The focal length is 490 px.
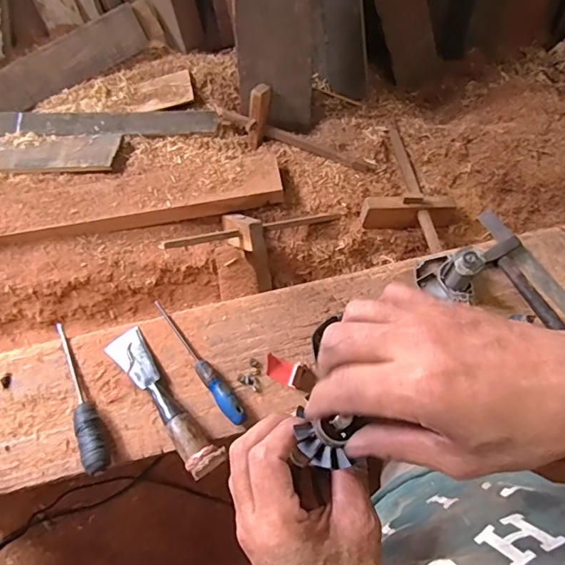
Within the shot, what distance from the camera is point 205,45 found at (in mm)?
1144

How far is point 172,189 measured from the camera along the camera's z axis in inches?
36.97

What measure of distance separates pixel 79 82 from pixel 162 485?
1045 mm

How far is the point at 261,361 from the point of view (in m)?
0.723

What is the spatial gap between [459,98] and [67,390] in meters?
1.070

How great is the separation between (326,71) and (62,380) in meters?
0.837

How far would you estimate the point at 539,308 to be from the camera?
74.1 centimetres

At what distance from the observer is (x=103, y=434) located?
67.8cm

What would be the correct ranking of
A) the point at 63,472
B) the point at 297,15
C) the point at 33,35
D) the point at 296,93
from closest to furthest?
the point at 63,472 → the point at 297,15 → the point at 296,93 → the point at 33,35

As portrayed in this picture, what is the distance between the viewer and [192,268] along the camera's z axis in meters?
0.948

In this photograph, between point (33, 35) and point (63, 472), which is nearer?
point (63, 472)

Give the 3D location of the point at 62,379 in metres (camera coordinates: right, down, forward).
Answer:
(-0.325, 0.144, 0.718)

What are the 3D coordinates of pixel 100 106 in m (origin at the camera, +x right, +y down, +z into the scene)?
(-0.403, -0.391, 1.077)

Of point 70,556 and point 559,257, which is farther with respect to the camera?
point 70,556

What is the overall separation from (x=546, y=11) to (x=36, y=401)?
1428 mm

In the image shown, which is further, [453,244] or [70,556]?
[70,556]

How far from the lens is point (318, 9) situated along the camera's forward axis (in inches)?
38.79

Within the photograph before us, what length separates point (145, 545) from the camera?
1.287 metres

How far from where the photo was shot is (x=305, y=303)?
0.763 meters

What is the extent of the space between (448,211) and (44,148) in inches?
33.52

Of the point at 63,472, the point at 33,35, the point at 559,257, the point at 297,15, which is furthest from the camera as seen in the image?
the point at 33,35

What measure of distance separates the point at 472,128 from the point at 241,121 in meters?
0.507

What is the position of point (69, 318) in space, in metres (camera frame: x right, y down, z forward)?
(-0.413, 0.069, 0.943)
